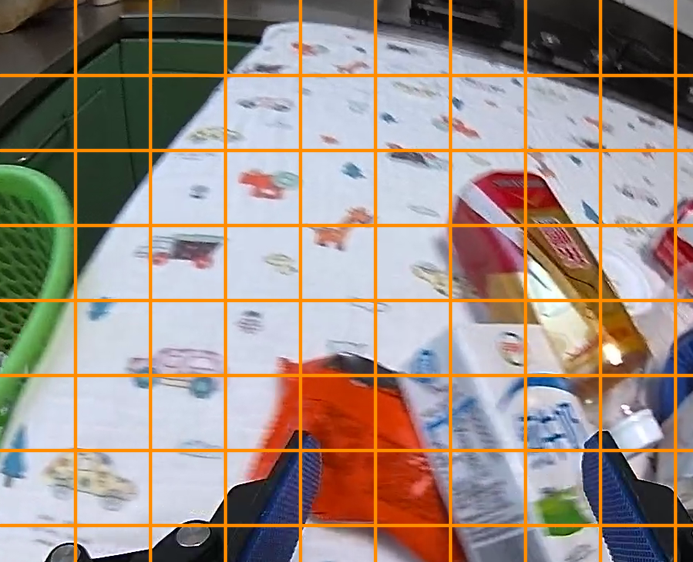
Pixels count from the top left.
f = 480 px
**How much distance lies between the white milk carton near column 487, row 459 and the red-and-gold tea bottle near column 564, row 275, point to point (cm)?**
Approximately 11.0 cm

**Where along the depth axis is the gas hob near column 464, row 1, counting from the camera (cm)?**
Approximately 81.8 cm

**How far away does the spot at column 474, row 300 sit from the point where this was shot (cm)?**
Approximately 28.9 cm

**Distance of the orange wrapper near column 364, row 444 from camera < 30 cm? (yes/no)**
Yes

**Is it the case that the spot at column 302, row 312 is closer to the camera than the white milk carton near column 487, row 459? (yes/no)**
No

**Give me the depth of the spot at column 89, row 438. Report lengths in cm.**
Approximately 20.2 cm

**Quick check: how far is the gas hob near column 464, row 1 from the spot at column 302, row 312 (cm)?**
Approximately 83.4 cm

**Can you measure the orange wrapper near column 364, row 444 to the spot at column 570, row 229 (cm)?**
Approximately 16.7 cm

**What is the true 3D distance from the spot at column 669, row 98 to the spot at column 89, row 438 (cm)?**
Approximately 109.0 cm

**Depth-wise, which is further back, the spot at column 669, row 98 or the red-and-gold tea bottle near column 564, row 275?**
The spot at column 669, row 98

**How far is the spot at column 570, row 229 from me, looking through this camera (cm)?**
Approximately 24.6 cm

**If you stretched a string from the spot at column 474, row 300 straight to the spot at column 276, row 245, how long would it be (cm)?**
Approximately 13.0 cm

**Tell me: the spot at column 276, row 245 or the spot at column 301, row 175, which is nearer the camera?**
The spot at column 276, row 245

